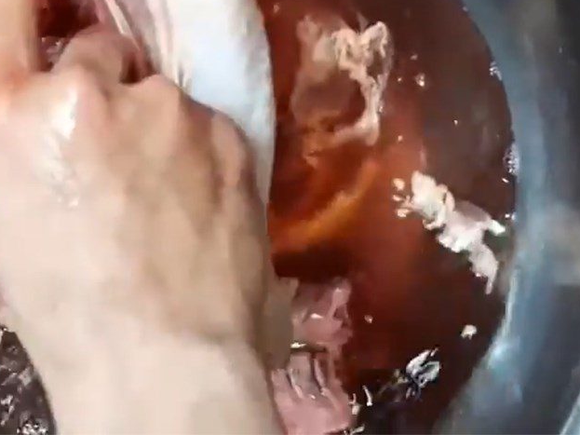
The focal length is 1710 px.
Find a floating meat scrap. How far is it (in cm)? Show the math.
Pixel: (341, 83)
Edges: (313, 159), (348, 27)
Size in pixels = sqrt((348 - 313)**2 + (159 - 27)**2) = 137 px
Real size ~ 7.0 cm
Depth = focal length * real size / size in pixels = 1710 * 7.0 / 137 = 87.4 cm
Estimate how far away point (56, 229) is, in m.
0.546
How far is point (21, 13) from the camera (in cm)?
57.9
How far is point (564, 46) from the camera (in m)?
0.804
